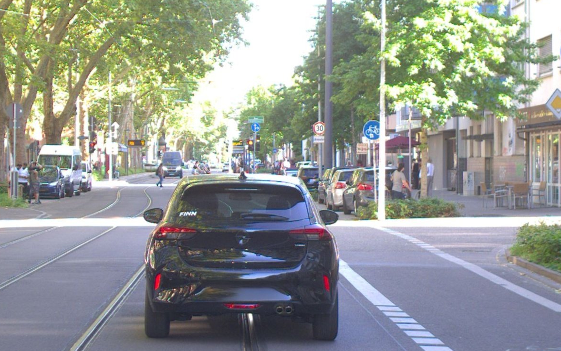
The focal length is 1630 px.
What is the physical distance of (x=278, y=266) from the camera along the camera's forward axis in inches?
530

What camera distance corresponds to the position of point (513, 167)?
6481cm

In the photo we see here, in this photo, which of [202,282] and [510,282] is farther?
[510,282]

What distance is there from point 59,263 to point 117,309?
26.9ft

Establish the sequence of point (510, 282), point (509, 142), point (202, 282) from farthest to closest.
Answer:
point (509, 142), point (510, 282), point (202, 282)

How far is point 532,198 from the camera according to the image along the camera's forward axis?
5606 cm

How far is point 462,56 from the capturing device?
47614 millimetres

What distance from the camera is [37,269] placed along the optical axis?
23.9m

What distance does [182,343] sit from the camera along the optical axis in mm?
14052

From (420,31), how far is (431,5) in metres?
0.82

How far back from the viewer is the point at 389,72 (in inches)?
1890

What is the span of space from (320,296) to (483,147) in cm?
6029

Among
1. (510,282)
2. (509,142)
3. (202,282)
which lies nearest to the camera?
(202,282)

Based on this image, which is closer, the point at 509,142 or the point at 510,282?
the point at 510,282

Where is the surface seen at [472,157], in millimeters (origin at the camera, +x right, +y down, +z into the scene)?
(9254, -860, 79138)

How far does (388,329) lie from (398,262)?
10521 millimetres

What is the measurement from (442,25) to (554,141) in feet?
35.6

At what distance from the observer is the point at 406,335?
50.3ft

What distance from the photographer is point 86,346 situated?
13667mm

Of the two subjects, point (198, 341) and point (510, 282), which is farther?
point (510, 282)

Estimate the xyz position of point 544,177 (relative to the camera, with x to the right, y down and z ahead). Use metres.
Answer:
(9.29, 0.09, 57.90)

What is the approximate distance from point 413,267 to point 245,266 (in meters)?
12.4

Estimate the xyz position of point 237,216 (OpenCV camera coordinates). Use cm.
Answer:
(-36, 34, 1360)
